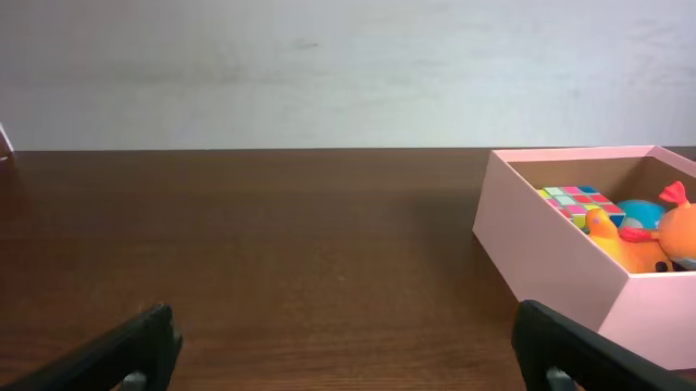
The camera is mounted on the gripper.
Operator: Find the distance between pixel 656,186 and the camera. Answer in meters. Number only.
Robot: 0.373
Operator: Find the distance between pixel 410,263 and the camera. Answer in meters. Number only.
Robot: 0.367
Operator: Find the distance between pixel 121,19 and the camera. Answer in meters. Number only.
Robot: 0.520
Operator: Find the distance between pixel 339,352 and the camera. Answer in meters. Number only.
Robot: 0.277
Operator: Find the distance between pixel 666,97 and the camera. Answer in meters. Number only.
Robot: 0.606
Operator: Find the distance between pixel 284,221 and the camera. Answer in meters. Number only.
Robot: 0.432
